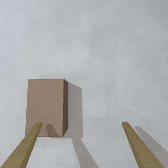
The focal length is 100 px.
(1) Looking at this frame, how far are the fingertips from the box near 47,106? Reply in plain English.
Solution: Distance from the claw tips to the box near 47,106 is estimated at 51 millimeters.
